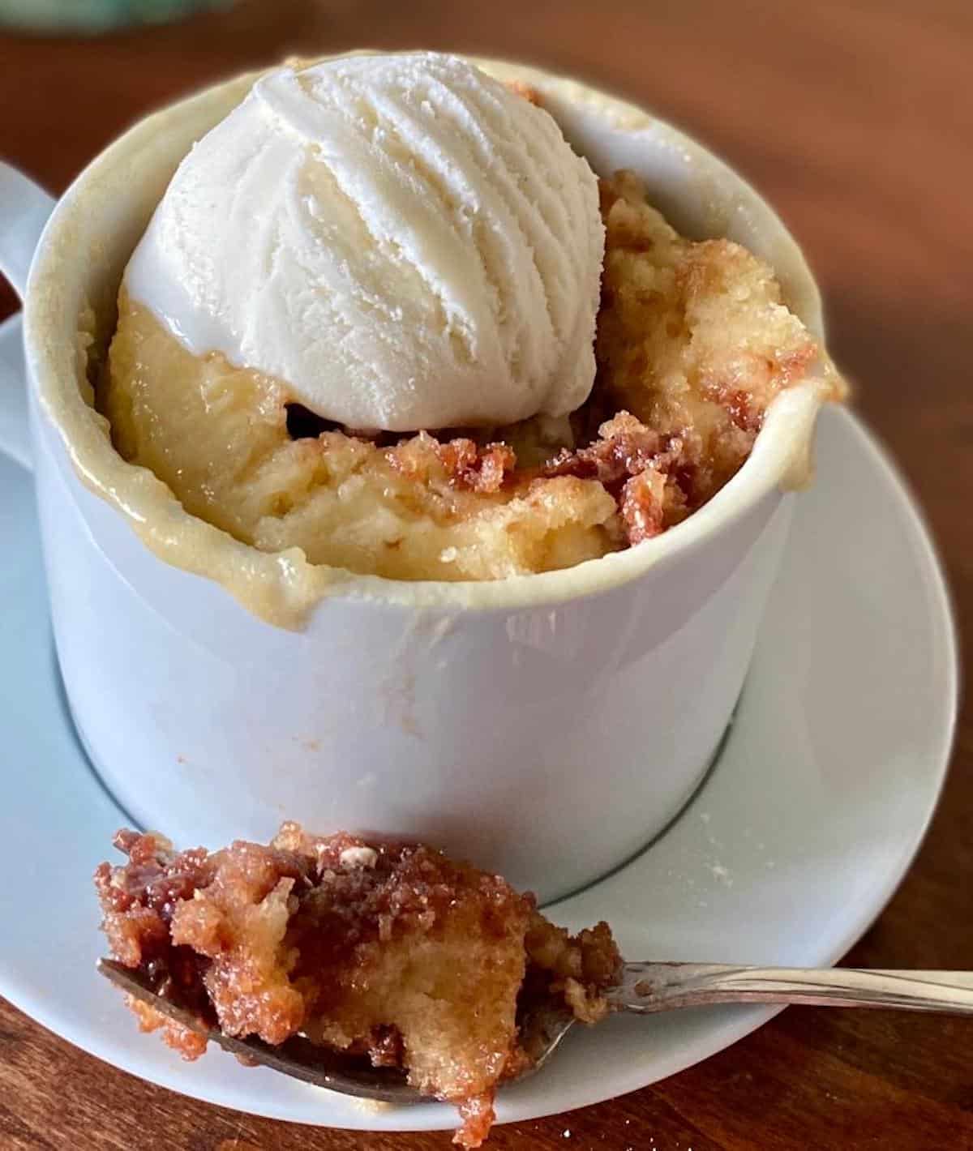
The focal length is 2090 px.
What length does the cake overflowing mug rim at pixel (x=290, y=571) have? [meters]
0.085
is the vanilla ice cream scoop at pixel (x=385, y=246) over 0.026 m wide
(yes/no)
Yes
At what distance from the camera does the vanilla ice cream scoop at pixel (x=385, y=246) appear? [meters]
0.228
What's the distance to the cake overflowing mug rim at pixel (x=290, y=571) from the camera position? [meters]
0.209
